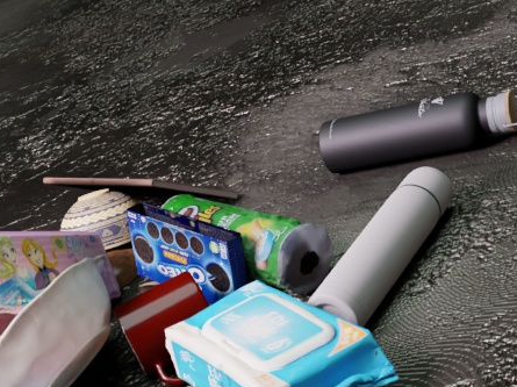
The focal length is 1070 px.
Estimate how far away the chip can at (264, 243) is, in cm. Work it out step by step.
Edge pixels: (162, 207), (333, 249)
Actual size parallel to the image plane ≈ 18.4 cm
Size in the image = √((333 − 162)² + (249 − 207)²) = 176 px
Depth = focal length × actual size ÷ size in the image = 1070 × 18.4 ÷ 176 = 111.9 cm
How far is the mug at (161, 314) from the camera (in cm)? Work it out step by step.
Edge pixels: (138, 294), (184, 383)
Actual size parallel to the image plane ≈ 9.6 cm
Size in the image = √((184 − 138)² + (383 − 294)²) = 100 px
Depth = focal length × actual size ÷ size in the image = 1070 × 9.6 ÷ 100 = 102.7 cm
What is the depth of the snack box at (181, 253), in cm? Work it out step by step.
Edge pixels: (130, 239), (253, 278)
Actual size parallel to the image plane ≈ 13.2 cm
Size in the image = √((253 − 130)² + (278 − 239)²) = 129 px
Depth = focal length × actual size ÷ size in the image = 1070 × 13.2 ÷ 129 = 109.5 cm
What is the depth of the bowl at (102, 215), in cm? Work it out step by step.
Edge pixels: (65, 213), (130, 241)
Actual size parallel to the image plane ≈ 8.6 cm
Size in the image = √((130 − 65)² + (241 − 213)²) = 71 px
Depth = focal length × actual size ÷ size in the image = 1070 × 8.6 ÷ 71 = 129.6 cm
